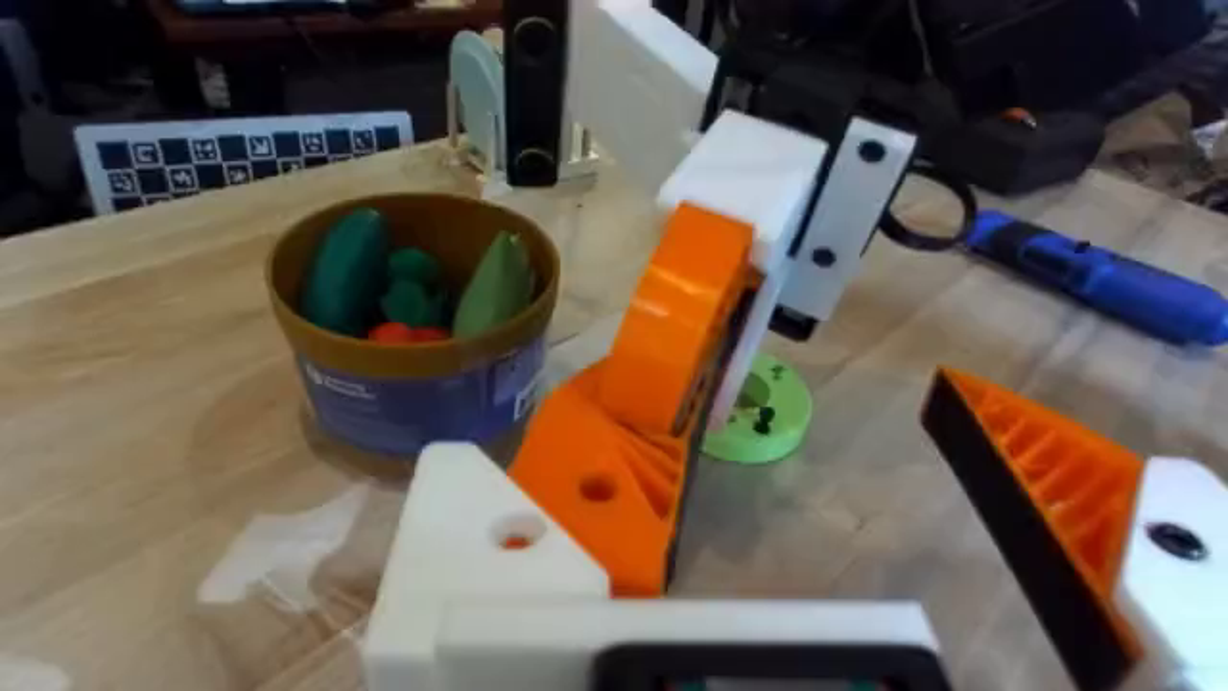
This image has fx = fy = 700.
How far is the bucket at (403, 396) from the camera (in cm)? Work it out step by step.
True size ~ 11.4 cm
Edge pixels: (279, 324), (547, 324)
Size in pixels = 547 - 279 = 268 px
Depth = focal length * true size / size in pixels = 700 * 11.4 / 268 = 29.8 cm
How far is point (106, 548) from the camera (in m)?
0.311
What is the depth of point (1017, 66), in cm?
23.7
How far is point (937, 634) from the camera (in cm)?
32.0
